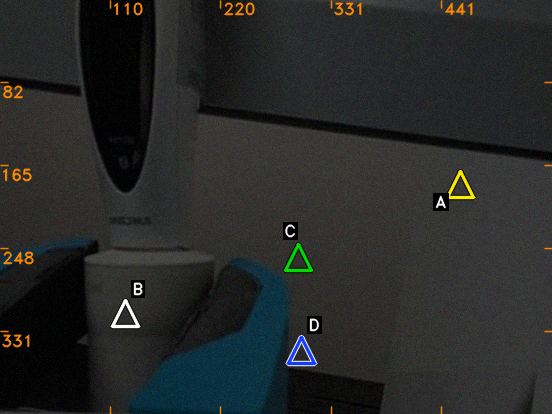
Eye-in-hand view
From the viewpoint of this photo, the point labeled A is 39 centimetres away.
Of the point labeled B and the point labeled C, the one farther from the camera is the point labeled C.
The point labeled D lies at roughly 85 centimetres from the camera.
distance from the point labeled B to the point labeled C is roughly 73 centimetres
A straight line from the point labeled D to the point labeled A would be 52 centimetres long.
